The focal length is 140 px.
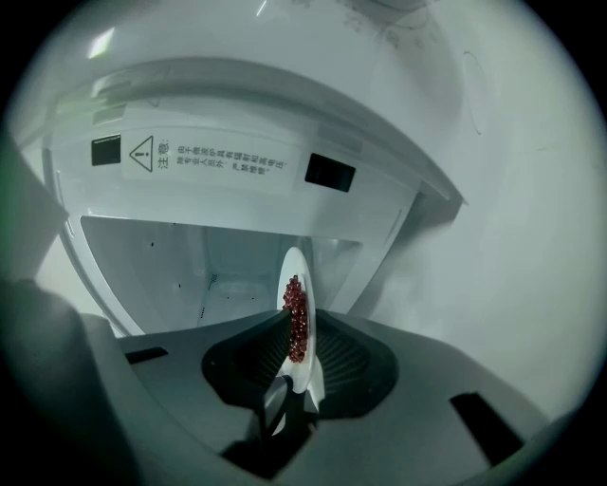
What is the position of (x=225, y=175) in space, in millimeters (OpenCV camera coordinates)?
(-29, -25, 47)

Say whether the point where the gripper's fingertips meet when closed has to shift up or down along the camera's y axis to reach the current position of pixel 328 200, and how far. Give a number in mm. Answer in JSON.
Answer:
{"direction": "up", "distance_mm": 71}

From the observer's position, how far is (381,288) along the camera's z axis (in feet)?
0.363

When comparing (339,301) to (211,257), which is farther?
(211,257)

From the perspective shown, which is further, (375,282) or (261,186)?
(375,282)

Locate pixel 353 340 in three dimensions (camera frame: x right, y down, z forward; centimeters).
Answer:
(2.5, 4.9, 6.0)

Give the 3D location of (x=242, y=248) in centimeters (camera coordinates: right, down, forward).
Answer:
(-15.1, 1.7, 33.8)

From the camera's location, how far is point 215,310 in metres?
0.285

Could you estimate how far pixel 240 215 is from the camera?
5.7 centimetres

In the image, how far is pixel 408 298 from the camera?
87 millimetres

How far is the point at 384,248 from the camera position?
3.48 inches

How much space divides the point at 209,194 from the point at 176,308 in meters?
0.266

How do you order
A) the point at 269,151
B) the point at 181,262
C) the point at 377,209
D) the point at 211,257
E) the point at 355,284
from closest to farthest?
the point at 269,151, the point at 377,209, the point at 355,284, the point at 181,262, the point at 211,257

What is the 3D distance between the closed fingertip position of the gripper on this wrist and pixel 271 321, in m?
0.028

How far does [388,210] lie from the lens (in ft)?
0.236

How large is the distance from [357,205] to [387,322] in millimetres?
102

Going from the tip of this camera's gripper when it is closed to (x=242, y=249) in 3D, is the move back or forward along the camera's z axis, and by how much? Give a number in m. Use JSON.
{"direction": "forward", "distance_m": 0.233}

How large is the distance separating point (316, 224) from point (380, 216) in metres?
0.038

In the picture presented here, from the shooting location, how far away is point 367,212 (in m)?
0.070

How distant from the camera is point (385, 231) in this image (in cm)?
8.0

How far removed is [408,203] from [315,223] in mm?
58

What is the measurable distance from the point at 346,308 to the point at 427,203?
11.2 centimetres

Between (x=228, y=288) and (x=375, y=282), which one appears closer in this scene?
(x=375, y=282)

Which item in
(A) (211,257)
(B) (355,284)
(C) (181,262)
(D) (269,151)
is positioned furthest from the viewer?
(A) (211,257)

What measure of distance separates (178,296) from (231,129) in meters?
0.290

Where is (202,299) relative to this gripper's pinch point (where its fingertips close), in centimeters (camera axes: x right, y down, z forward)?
(-23.2, 8.5, 17.8)

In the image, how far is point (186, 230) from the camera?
0.693 feet
